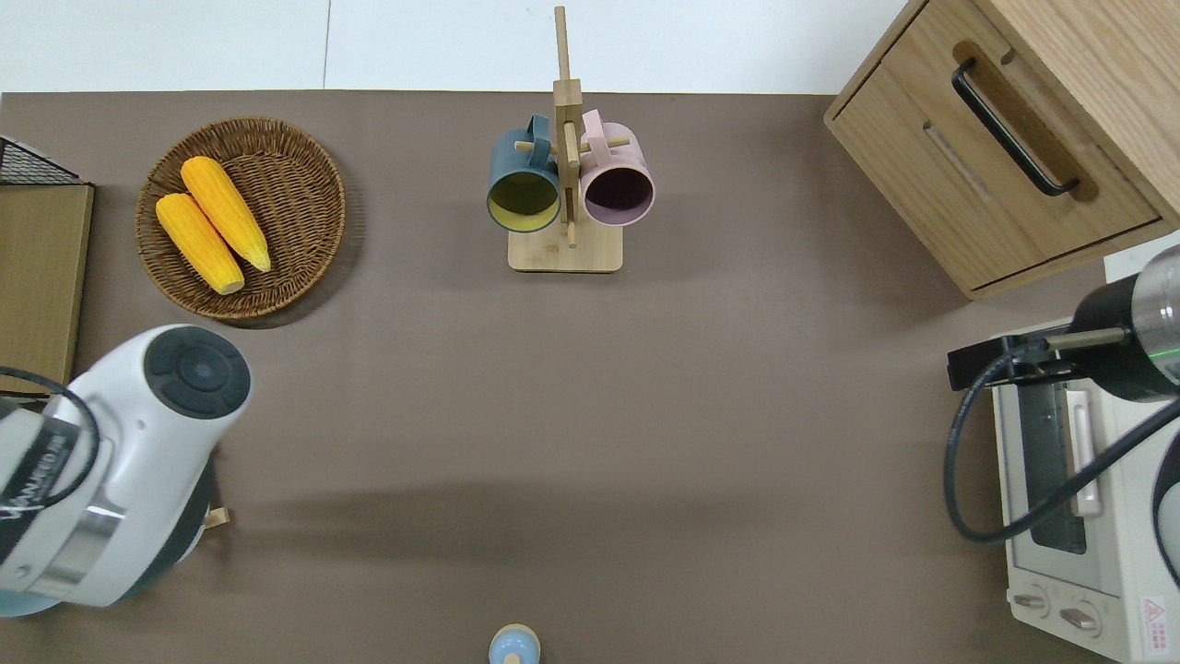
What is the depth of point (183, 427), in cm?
40.3
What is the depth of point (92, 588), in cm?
38.2
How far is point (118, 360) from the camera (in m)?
0.410
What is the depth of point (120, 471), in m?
0.388
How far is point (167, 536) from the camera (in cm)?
40.3
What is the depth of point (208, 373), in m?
0.423
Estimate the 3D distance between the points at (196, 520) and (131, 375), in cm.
10.7
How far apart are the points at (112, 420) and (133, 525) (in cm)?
7.0
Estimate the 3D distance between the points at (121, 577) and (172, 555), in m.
0.029
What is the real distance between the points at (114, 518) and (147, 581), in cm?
5.0
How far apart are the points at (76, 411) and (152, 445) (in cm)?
9.5
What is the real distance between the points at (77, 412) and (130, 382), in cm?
7.2
